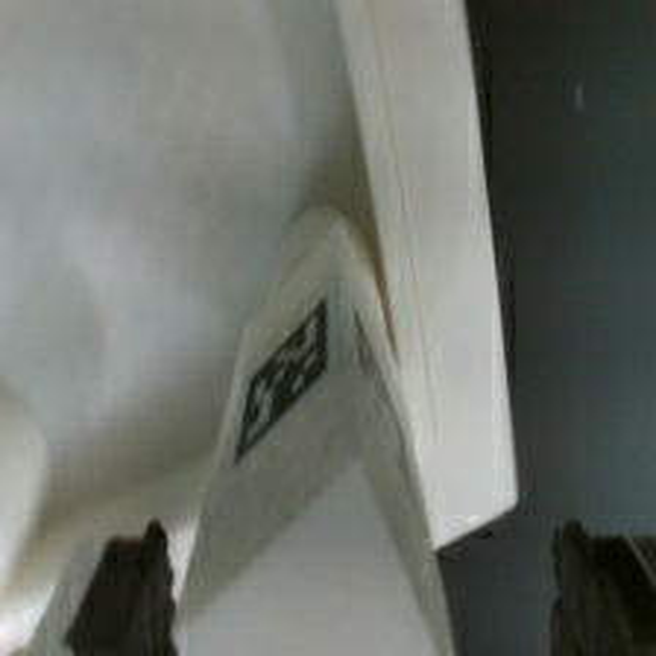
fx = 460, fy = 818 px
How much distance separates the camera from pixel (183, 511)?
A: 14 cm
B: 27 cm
A
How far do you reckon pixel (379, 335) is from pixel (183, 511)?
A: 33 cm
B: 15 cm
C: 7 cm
C
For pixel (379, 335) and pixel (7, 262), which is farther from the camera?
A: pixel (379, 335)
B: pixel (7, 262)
B
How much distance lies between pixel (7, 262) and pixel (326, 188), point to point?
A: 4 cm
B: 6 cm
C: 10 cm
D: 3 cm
C
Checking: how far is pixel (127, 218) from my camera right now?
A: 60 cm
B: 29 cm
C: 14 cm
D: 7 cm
C
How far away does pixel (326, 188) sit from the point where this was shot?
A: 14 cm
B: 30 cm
A
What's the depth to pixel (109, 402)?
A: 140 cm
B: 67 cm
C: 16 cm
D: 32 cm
C
